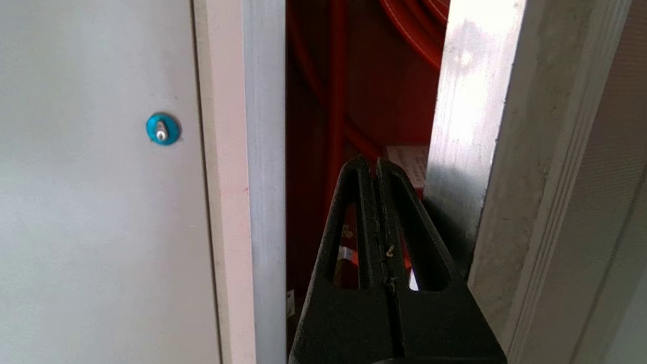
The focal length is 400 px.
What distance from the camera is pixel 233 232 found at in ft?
2.121

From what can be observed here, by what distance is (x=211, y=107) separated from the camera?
23.63 inches

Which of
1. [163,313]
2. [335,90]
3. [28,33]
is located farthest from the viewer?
[163,313]

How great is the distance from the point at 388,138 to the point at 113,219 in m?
0.473

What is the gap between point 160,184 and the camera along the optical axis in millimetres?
652

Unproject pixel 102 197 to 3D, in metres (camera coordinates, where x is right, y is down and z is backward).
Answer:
(-0.359, 0.024, -0.661)

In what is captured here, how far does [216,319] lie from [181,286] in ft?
0.309

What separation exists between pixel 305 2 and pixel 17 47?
0.429 meters

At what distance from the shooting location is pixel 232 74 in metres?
0.547

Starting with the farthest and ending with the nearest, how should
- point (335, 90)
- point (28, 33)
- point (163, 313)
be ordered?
point (163, 313)
point (28, 33)
point (335, 90)

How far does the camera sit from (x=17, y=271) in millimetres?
718

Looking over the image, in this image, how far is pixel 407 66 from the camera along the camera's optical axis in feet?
1.691

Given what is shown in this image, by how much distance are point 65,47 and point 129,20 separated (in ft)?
0.335

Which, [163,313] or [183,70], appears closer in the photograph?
[183,70]

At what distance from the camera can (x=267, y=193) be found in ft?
1.331

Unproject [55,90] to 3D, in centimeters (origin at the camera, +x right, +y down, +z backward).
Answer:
(-39.1, -13.4, -59.5)

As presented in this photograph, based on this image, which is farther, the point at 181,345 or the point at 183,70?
the point at 181,345

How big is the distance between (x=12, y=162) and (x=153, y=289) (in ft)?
0.988

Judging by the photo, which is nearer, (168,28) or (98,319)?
(168,28)

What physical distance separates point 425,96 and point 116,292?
0.632 meters

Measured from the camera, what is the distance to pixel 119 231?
686mm

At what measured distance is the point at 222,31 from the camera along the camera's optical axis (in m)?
0.530

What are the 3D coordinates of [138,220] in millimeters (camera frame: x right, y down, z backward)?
(-308, 64, -678)
